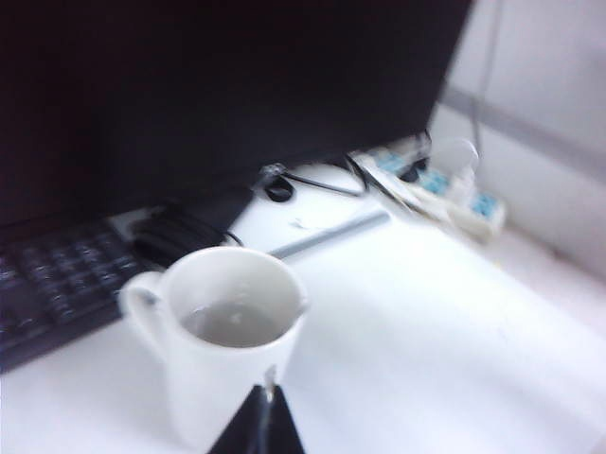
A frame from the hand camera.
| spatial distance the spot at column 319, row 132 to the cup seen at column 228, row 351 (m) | 0.28 |
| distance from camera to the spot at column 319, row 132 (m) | 0.44 |
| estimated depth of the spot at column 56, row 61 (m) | 0.25 |
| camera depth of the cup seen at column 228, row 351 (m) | 0.21 |
